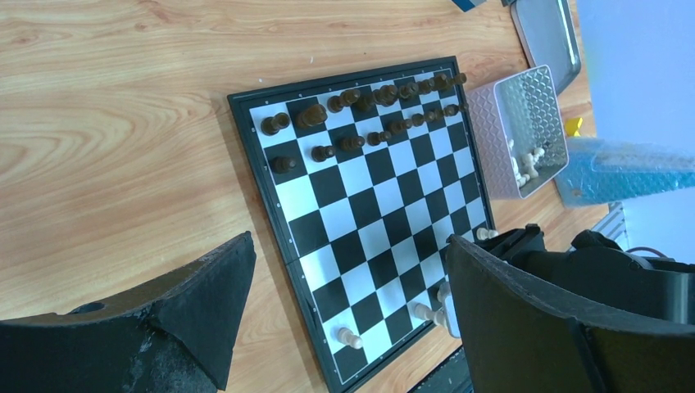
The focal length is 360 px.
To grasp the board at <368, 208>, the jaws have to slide right.
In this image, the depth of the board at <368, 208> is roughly 38.4 centimeters.
